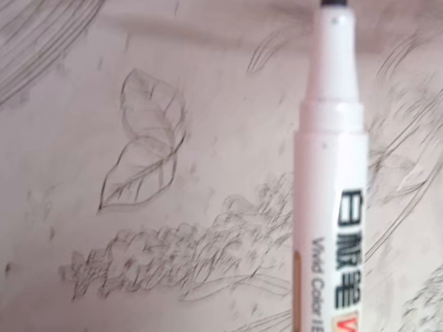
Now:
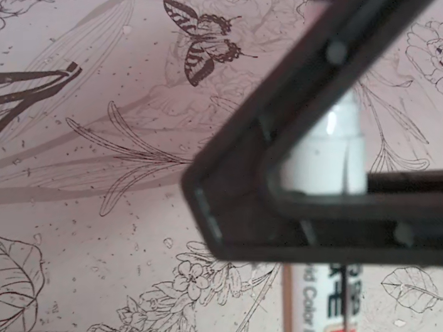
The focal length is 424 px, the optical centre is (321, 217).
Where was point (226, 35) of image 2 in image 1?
out of view
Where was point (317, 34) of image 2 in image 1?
moved
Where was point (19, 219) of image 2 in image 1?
[165, 57]
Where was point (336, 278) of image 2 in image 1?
moved
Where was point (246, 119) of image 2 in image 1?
moved
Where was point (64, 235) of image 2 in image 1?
[210, 86]
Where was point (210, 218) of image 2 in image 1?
moved
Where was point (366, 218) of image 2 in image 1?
moved
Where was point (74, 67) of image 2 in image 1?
out of view
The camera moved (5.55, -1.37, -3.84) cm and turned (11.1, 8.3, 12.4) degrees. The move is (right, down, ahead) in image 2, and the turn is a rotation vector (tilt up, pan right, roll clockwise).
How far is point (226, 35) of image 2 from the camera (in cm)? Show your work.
In image 1: out of view, so can't triangulate
Depth by eye ≈ 36.4 cm
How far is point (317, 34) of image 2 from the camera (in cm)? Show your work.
In image 1: it moved, so can't triangulate
Depth by eye ≈ 5.6 cm
